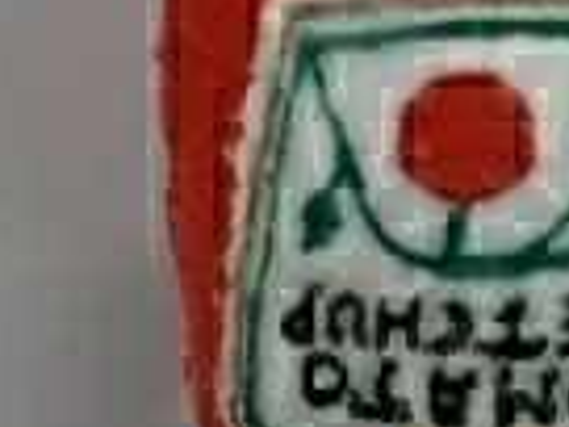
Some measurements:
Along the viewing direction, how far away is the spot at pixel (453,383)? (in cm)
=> 13.7 cm
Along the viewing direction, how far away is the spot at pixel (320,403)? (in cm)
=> 13.8 cm
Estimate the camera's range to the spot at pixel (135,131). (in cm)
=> 27.1 cm
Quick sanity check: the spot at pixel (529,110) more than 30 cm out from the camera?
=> No
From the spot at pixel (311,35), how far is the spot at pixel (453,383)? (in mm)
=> 40 mm
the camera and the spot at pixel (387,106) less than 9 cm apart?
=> No
